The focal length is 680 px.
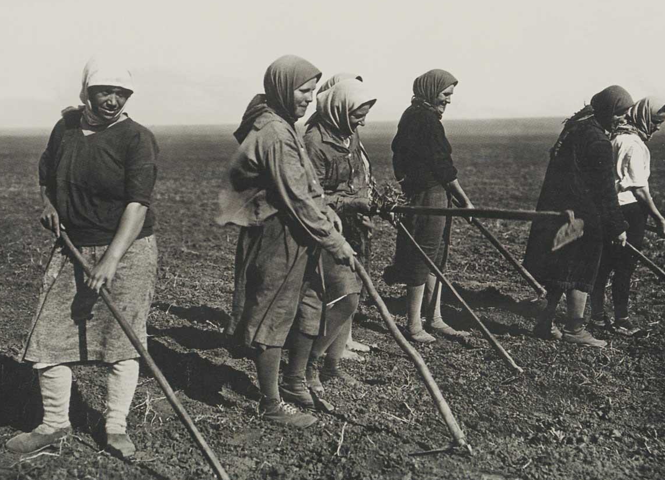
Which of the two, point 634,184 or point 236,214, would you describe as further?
point 634,184

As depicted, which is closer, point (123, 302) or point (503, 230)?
point (123, 302)

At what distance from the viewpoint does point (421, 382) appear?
13.9 feet

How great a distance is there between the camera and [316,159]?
3.82m

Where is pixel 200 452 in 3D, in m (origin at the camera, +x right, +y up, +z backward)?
(-0.63, -1.02, -3.26)

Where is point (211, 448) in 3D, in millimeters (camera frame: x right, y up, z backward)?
(-599, -1031, -3377)

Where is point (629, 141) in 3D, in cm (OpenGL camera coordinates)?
(209, 70, -478)

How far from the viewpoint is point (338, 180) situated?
392 cm

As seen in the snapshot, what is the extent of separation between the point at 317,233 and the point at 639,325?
322 centimetres

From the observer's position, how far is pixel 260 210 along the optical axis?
3.30m

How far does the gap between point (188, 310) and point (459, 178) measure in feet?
50.0

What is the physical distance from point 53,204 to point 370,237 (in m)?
1.94

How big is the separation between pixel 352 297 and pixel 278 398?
2.29 ft

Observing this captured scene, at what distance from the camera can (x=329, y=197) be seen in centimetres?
392

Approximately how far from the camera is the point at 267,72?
330 cm

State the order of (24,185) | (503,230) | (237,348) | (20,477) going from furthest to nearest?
1. (24,185)
2. (503,230)
3. (237,348)
4. (20,477)

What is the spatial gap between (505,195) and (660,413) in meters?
11.6

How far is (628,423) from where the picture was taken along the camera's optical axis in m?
3.69

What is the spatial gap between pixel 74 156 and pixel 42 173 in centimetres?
25

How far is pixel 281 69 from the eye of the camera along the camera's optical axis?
3.22 metres

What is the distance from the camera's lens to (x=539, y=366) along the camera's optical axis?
4.44 meters

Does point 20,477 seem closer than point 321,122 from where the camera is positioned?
Yes

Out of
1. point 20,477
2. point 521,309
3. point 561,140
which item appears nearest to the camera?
point 20,477
